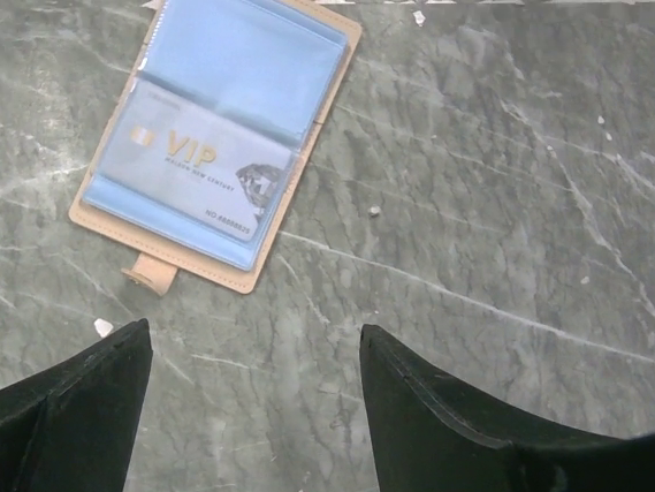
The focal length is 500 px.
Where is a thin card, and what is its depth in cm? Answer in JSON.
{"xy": [185, 156], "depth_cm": 26.2}
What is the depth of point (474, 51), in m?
0.28
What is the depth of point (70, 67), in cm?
26.4
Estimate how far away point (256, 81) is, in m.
0.26
